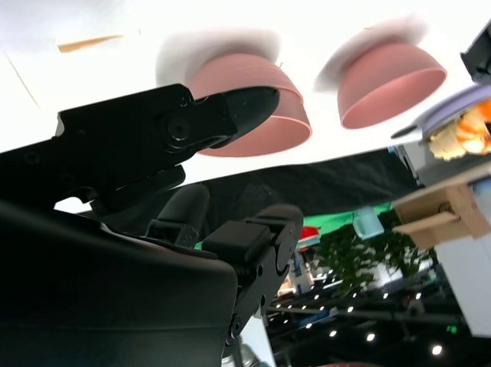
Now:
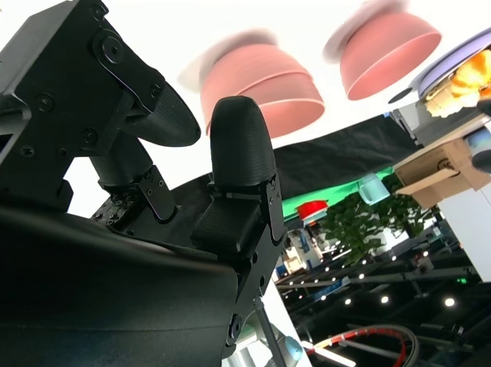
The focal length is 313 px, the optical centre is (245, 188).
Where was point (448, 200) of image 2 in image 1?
[446, 244]
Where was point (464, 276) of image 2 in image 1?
[455, 325]
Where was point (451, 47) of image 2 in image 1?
[459, 89]
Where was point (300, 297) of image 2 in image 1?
[285, 321]
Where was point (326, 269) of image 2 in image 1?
[316, 297]
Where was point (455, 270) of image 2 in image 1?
[447, 317]
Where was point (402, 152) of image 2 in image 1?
[401, 189]
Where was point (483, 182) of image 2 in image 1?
[483, 232]
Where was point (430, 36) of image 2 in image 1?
[433, 72]
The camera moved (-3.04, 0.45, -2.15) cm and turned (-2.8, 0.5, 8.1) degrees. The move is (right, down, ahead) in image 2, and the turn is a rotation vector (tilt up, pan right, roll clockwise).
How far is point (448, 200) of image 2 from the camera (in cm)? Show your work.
In image 1: (446, 244)
Lens distortion: small
Corrected for the turn = (446, 244) rotated by (2.8, -0.5, -8.1) degrees = (446, 200)
Shift in x = 446 − 448 = -2 px, too small to triangulate
Estimated depth ≈ 208.2 cm
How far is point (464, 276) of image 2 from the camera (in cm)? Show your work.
In image 1: (455, 325)
Lens distortion: small
Corrected for the turn = (455, 325) rotated by (2.8, -0.5, -8.1) degrees = (463, 277)
Shift in x = 463 − 464 = -1 px, too small to triangulate
Estimated depth ≈ 402.5 cm
